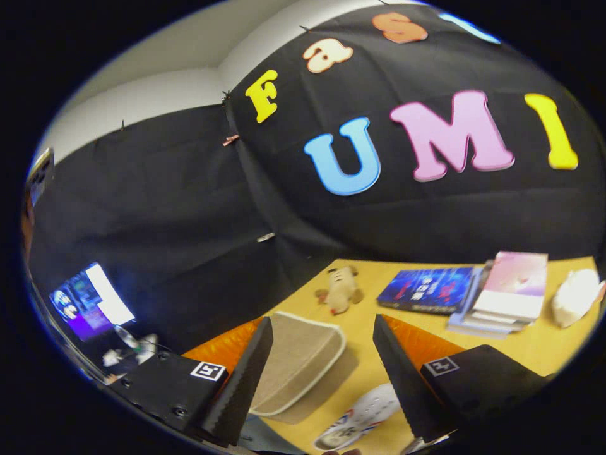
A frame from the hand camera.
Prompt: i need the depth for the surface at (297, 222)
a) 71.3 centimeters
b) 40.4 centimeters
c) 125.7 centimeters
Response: c

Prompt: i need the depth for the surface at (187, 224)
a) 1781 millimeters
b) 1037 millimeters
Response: b

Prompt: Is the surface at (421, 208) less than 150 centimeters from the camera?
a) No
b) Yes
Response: b

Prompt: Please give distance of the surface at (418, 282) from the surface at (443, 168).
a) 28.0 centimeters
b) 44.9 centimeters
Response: b

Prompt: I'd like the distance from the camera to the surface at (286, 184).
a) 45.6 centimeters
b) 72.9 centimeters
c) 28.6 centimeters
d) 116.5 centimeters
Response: d

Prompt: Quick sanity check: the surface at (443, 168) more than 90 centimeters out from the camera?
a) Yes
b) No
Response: b

